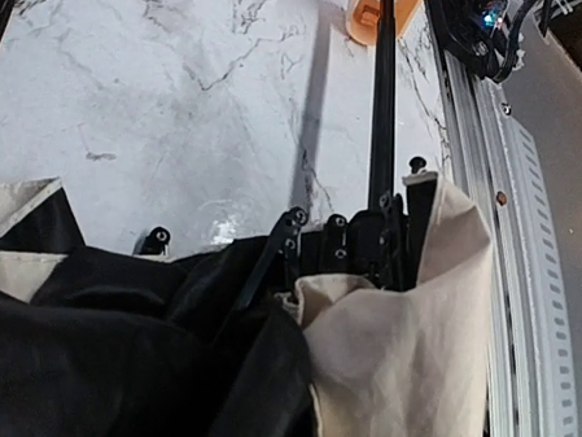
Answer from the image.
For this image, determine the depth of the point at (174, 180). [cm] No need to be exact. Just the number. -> 12
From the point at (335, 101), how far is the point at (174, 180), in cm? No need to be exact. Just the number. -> 8
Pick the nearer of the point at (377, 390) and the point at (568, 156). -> point at (377, 390)
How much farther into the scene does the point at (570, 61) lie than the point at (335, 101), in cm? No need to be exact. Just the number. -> 39
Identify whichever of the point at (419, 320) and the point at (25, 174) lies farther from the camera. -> point at (25, 174)
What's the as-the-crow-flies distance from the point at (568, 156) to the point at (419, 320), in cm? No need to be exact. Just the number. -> 39
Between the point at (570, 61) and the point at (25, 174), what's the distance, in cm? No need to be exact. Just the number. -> 72
